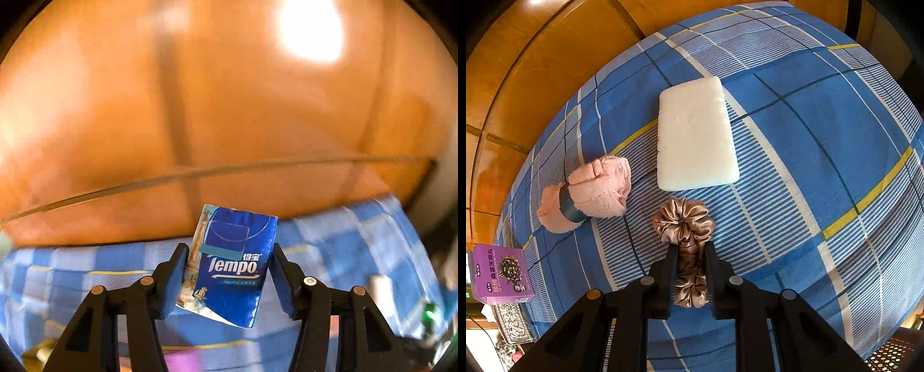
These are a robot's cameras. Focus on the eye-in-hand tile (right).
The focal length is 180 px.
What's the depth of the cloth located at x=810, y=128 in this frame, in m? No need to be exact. Around 0.11 m
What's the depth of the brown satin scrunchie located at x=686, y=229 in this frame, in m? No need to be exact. Around 0.11 m
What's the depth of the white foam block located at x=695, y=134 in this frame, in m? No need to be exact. Around 0.13 m
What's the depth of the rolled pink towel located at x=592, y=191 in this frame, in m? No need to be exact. Around 0.14 m
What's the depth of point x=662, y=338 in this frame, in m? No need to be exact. Around 0.12 m
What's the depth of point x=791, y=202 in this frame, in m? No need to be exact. Around 0.11 m
